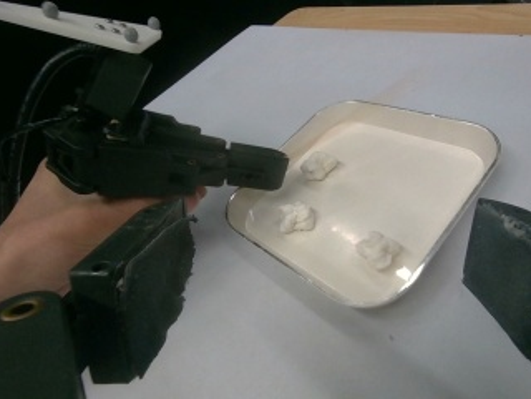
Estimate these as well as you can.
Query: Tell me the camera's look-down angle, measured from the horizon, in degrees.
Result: 40
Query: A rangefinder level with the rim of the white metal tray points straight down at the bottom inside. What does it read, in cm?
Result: 1.5
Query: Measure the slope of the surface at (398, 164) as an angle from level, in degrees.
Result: 1
